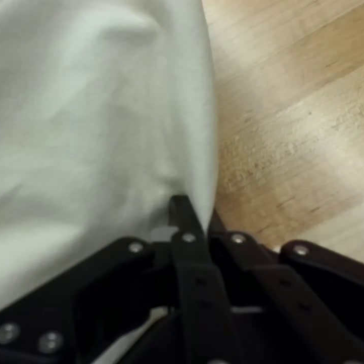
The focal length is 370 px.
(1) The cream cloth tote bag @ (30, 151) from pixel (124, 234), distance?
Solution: 2.4 inches
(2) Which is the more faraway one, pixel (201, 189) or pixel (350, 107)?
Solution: Pixel (350, 107)
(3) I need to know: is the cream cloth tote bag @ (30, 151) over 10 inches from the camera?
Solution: No
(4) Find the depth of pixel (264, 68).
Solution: 7.5 inches
